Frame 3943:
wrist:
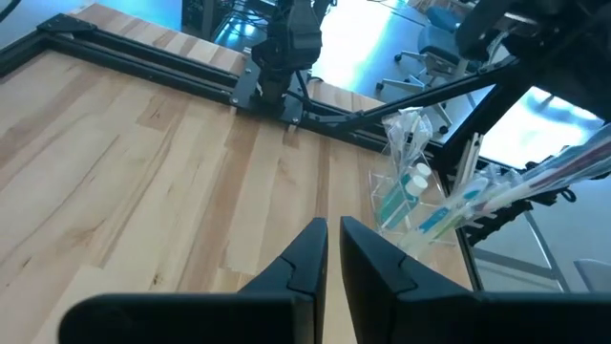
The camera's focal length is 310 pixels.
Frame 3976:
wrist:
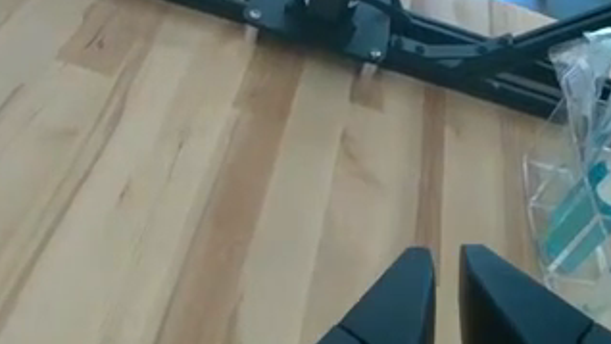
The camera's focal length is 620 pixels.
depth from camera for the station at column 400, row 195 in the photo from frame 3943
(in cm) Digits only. 44
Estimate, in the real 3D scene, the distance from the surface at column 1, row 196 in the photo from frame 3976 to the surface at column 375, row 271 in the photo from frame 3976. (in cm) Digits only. 24
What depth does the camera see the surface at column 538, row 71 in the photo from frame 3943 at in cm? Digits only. 22
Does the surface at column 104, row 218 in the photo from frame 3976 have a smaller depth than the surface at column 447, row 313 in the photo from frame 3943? no
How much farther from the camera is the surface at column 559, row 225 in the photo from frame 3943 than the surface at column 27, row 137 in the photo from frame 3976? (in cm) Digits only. 172
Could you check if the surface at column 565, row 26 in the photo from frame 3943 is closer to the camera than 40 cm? yes
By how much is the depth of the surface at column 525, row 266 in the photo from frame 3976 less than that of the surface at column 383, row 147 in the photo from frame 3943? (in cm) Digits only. 14
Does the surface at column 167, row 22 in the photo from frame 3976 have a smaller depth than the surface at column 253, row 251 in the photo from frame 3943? no
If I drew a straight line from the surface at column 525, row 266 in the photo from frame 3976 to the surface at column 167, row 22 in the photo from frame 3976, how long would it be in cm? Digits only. 35
